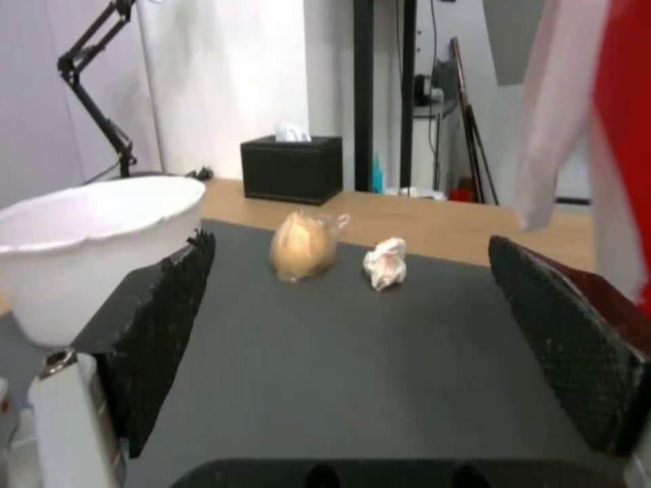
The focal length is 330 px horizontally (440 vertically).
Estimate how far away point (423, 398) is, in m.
0.271
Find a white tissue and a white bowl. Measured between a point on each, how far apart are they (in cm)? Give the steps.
White tissue: pixel (385, 266), depth ≈ 40.6 cm
White bowl: pixel (71, 242), depth ≈ 28.9 cm
Offset across the image ≈ 29.9 cm
Depth offset = 40.6 - 28.9 = 11.7 cm
Distance = √(offset across the image² + depth offset²) = √(29.9² + 11.7²) = 32.1 cm
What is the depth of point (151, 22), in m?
0.939
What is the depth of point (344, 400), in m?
0.275
